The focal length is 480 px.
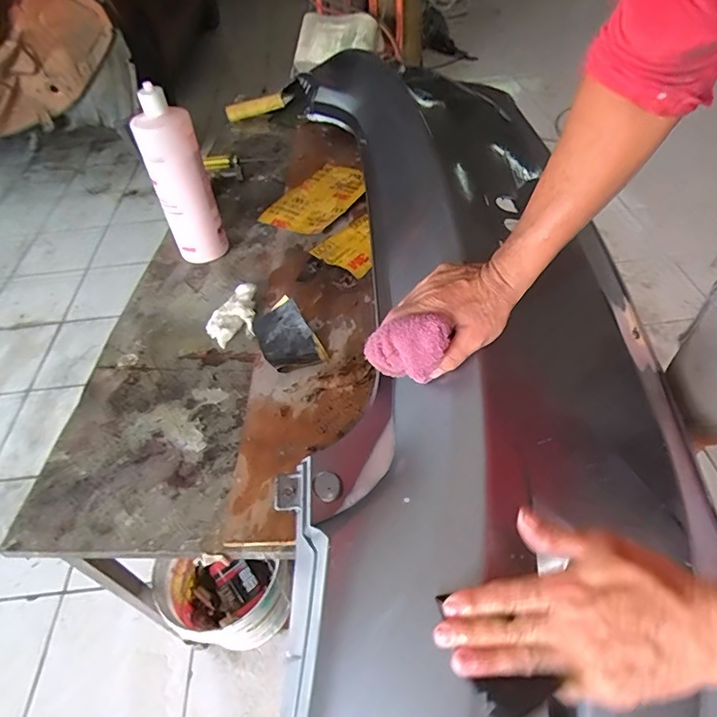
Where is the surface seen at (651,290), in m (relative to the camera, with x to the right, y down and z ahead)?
(0.926, -0.217, 1.517)

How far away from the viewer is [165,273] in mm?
761

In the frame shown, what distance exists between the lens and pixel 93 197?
2224mm

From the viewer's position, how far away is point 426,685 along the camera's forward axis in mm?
376

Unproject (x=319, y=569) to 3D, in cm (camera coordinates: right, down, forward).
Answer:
(-3.5, 18.8, 42.7)

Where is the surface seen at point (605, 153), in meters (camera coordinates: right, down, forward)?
(0.215, -0.178, 0.417)

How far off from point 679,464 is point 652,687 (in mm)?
314

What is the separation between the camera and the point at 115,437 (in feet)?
1.861

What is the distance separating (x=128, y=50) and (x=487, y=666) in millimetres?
2758

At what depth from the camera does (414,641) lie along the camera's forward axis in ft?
1.294

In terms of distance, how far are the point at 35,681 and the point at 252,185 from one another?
1048 mm

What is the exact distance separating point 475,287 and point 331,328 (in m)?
0.222

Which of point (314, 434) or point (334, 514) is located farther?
point (314, 434)

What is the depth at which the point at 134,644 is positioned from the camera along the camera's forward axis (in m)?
0.952

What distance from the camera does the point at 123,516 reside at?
1.627 feet

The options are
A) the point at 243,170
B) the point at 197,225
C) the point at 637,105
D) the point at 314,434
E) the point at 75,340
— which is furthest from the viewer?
the point at 75,340

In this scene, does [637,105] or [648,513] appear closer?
[637,105]

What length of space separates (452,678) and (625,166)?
455 mm

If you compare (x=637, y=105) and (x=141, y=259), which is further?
(x=141, y=259)

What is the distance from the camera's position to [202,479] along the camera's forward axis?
1.714 feet

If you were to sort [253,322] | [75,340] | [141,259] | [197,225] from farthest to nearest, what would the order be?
[141,259]
[75,340]
[197,225]
[253,322]

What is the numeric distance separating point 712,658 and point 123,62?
8.984ft

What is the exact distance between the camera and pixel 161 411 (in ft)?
1.925
